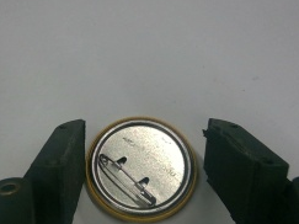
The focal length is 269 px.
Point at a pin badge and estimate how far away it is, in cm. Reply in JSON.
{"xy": [142, 169], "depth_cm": 10.7}
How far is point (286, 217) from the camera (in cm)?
6.1
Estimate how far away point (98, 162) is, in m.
0.107
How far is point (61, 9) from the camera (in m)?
0.162
